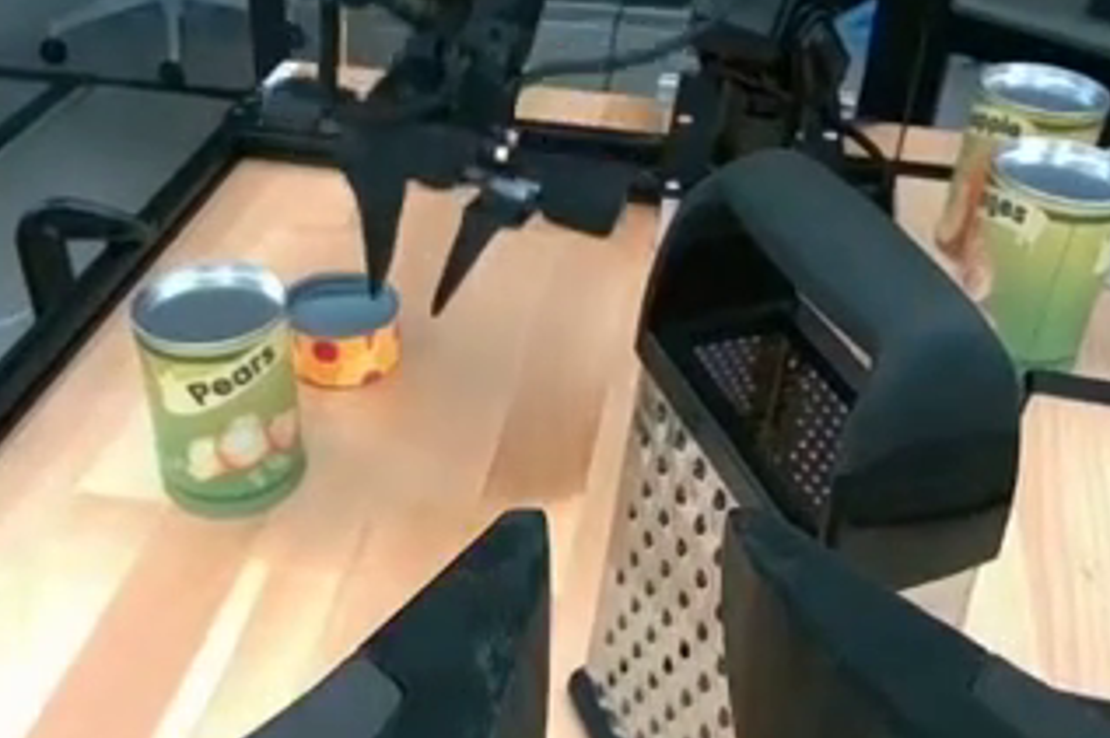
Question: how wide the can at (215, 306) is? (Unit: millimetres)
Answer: It's about 62 millimeters across.

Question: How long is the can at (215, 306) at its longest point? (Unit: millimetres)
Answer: Estimated 110 millimeters.

